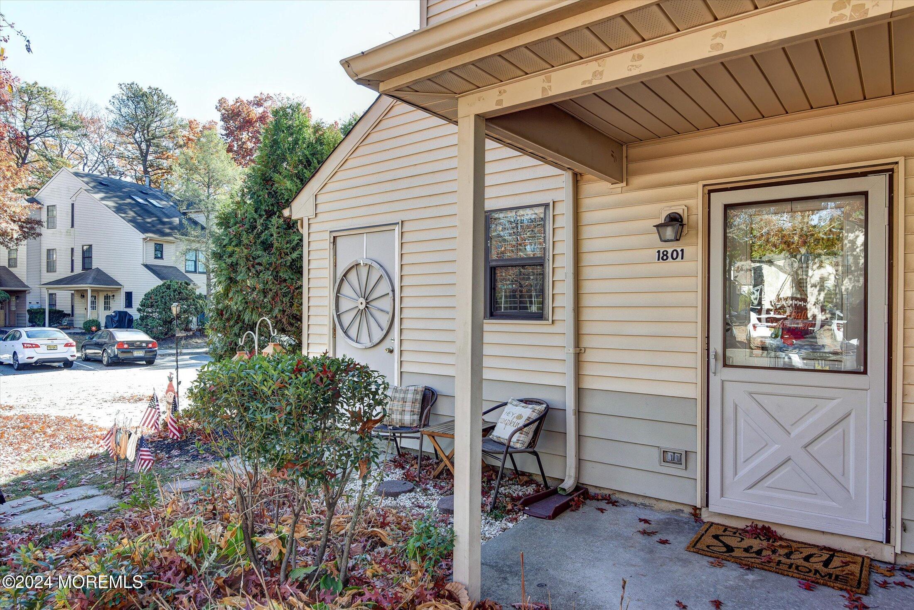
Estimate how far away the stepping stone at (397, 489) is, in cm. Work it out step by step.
Edges: (376, 488), (414, 488)
Real span ≈ 30.5 cm
Span in pixels = 414 - 376 = 38 px
Focal length ≈ 520 px
Depth = focal length · real span / span in pixels = 520 · 30.5 / 38 = 417.4 cm
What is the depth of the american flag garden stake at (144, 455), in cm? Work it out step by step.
Edges: (142, 437), (137, 473)
Real span ≈ 29.5 cm
Span in pixels = √((142 - 137)² + (473 - 437)²) = 36 px
Depth = focal length · real span / span in pixels = 520 · 29.5 / 36 = 426.1 cm
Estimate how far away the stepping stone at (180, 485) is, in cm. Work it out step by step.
Edges: (163, 488), (201, 483)
Real span ≈ 31.5 cm
Span in pixels = √((201 - 163)² + (488 - 483)²) = 38 px
Depth = focal length · real span / span in pixels = 520 · 31.5 / 38 = 431.1 cm
